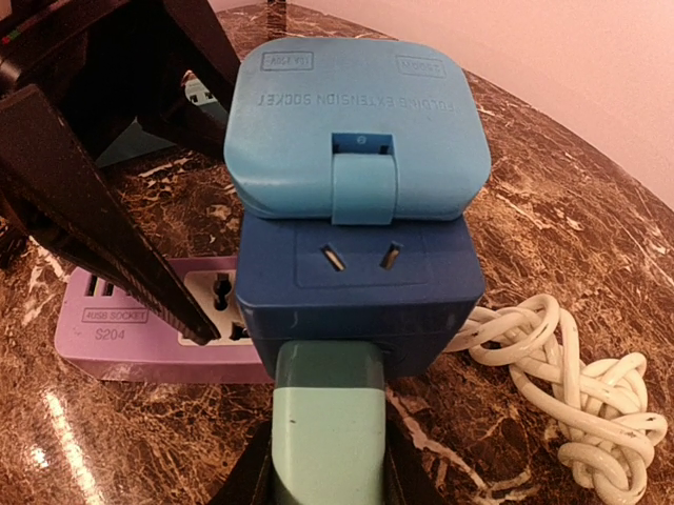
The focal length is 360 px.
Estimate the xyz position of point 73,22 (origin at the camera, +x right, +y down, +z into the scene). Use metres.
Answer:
(-0.068, -0.062, 0.066)

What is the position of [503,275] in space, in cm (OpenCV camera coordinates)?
(10.5, 1.3, 19.8)

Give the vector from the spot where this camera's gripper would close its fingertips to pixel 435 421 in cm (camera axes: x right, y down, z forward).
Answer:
(4.8, 2.3, 5.1)

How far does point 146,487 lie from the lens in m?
0.12

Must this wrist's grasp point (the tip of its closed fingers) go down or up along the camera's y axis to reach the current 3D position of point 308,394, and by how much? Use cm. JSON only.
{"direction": "up", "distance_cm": 2.0}

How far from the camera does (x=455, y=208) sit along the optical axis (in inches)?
3.19

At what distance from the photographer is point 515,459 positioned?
0.433 ft

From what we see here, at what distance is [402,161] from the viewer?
0.08 metres

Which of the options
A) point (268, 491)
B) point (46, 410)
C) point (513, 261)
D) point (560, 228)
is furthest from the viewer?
point (560, 228)

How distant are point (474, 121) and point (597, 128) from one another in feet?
1.28

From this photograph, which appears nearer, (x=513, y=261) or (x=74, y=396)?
(x=74, y=396)

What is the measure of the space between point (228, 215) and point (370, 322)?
15.7cm

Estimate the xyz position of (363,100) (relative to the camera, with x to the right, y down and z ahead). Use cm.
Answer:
(0.9, -3.8, 8.3)

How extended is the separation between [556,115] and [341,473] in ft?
1.52

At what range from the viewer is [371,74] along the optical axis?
0.09 meters

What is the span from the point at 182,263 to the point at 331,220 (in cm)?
9.2

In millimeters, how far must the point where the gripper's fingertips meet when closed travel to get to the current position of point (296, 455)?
26

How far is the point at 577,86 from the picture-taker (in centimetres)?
32.4

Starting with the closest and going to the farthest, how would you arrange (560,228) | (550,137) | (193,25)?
1. (193,25)
2. (560,228)
3. (550,137)

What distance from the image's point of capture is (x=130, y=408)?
0.14m

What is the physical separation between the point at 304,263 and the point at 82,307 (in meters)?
0.12

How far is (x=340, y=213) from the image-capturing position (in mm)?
80

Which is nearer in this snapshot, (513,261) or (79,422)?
(79,422)

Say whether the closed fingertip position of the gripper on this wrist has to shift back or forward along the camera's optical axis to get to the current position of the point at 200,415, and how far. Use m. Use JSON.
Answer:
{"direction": "forward", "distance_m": 0.047}

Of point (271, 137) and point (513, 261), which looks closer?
point (271, 137)

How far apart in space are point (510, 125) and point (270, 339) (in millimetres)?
340

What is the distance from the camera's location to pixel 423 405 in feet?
0.49
